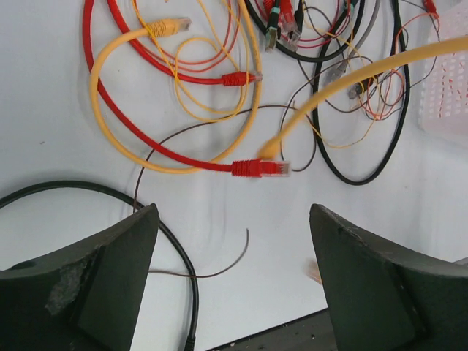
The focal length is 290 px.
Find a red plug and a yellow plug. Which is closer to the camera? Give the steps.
Red plug: pixel (238, 78), depth ≈ 28.8 cm
Yellow plug: pixel (166, 27), depth ≈ 24.7 cm
Depths: 24.7 < 28.8
Closer: yellow plug
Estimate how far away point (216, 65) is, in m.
0.289
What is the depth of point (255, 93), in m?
0.312
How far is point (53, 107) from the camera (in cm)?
22.1
